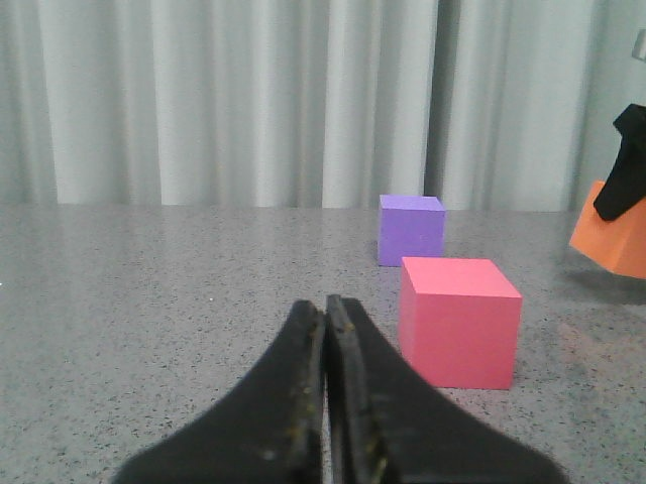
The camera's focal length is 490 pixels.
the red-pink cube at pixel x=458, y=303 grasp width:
73mm
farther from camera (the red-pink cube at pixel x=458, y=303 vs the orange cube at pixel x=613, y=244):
The orange cube
